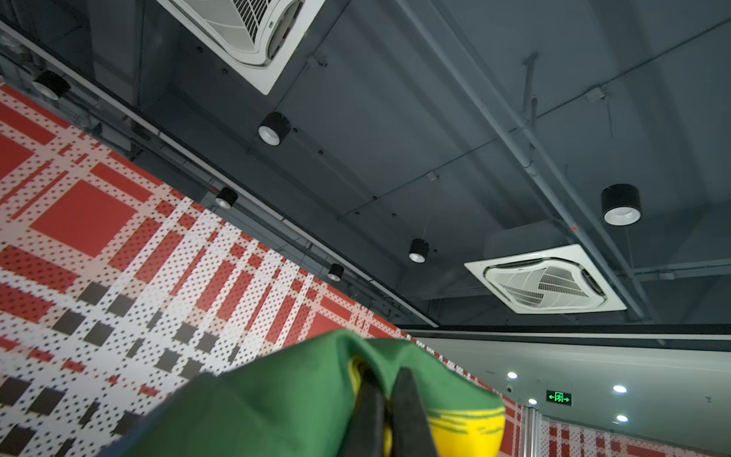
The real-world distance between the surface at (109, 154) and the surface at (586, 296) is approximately 2.88 m.
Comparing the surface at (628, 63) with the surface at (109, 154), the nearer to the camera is the surface at (109, 154).
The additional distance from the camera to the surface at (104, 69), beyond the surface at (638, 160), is 0.63 m.
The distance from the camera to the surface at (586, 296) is 2.28 m.
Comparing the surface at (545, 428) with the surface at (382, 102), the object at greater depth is the surface at (382, 102).
